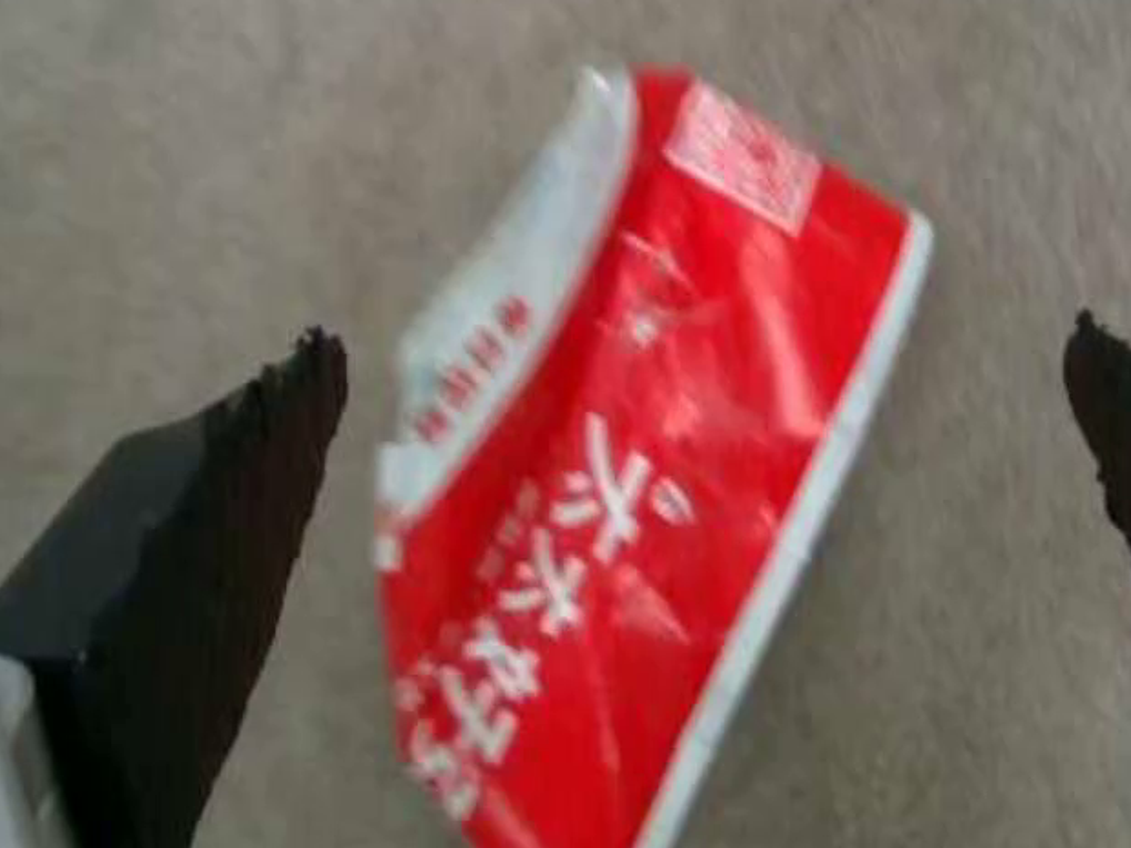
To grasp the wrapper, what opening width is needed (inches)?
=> 3.7 inches
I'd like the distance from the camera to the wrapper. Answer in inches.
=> 8.3 inches
